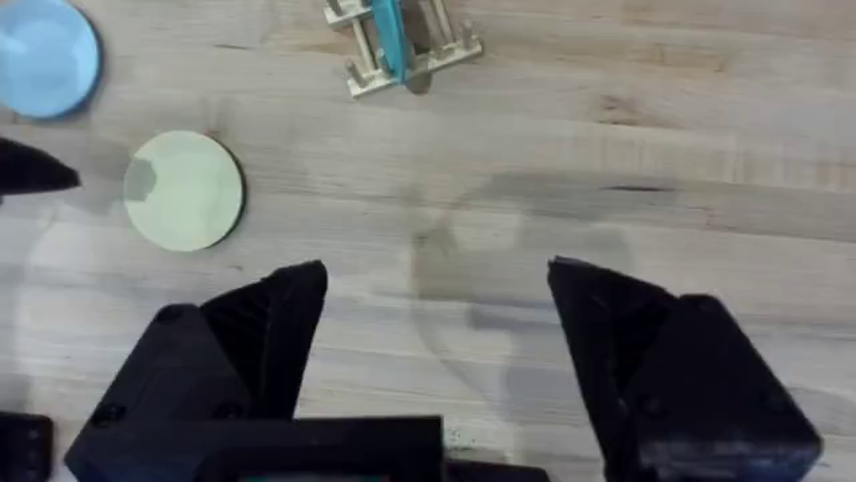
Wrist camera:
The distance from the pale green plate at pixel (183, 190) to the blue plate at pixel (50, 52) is 18 cm.
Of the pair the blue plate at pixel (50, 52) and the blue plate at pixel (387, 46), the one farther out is the blue plate at pixel (50, 52).
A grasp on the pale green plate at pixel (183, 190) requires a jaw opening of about 12 cm.
